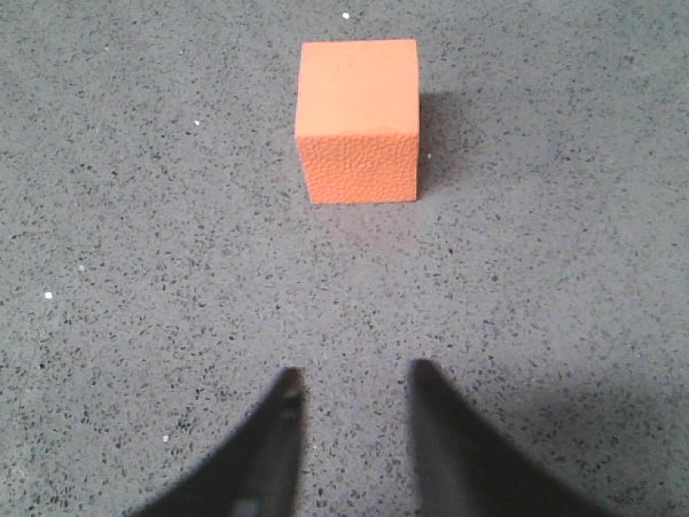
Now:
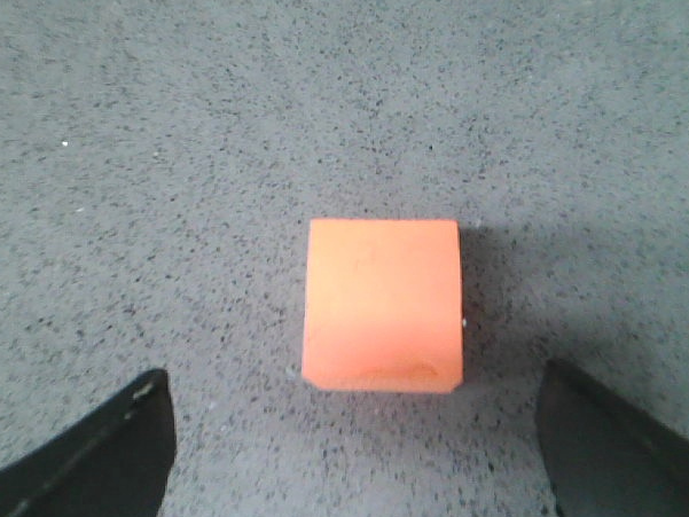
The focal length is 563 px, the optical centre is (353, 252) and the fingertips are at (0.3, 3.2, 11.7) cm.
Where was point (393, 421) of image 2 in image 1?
[371, 223]
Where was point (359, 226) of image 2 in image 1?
[340, 45]
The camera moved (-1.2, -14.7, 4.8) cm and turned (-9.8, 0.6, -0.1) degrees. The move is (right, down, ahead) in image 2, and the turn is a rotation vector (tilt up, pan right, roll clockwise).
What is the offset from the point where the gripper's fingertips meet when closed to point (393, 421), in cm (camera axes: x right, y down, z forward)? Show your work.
Match in image 1: (371, 223)
Lens distortion: small
With the camera's turn undone = (371, 223) rotated by (9.8, -0.6, 0.1) degrees = (366, 125)
Shift in y = 125 - 421 = -296 px
Pixels from centre = 125 - 252 = -127 px
Depth = (focal length * move down - pixels from centre * move ahead) / shift = (563 * (-14.7) - (-127) * 4.8) / (-296) = (-8276.1 - (-609.6)) / (-296) = -7666.5 / (-296) = 25.9 cm
Right of the camera = (x - centre x) * depth / focal length = (393 - 353) * 25.9 / 563 = 1.8 cm
Down from the camera = (y - centre y) * depth / focal length = (421 - 252) * 25.9 / 563 = 7.8 cm
Offset = (right, down, depth) - fingertips = (1.8, 7.8, 25.9) - (0.3, 3.2, 11.7) = (1.5, 4.6, 14.2) cm
Between the fingers? no
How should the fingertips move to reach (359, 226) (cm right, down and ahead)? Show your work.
Match in image 1: (340, 45)
Lens distortion: small
With the camera's turn undone = (340, 45) rotated by (9.8, -0.6, 0.1) degrees = (333, -73)
Shift in y = -73 - 226 = -299 px
Pixels from centre = -73 - 252 = -325 px
Depth = (focal length * move down - pixels from centre * move ahead) / shift = (563 * (-14.7) - (-325) * 4.8) / (-299) = (-8276.1 - (-1560)) / (-299) = -6716.1 / (-299) = 22.5 cm
Right of the camera = (x - centre x) * depth / focal length = (359 - 353) * 22.5 / 563 = 0.2 cm
Down from the camera = (y - centre y) * depth / focal length = (226 - 252) * 22.5 / 563 = -1.0 cm
Offset = (right, down, depth) - fingertips = (0.2, -1.0, 22.5) - (0.3, 3.2, 11.7) = (-0.1, -4.2, 10.8) cm
Between the fingers? no
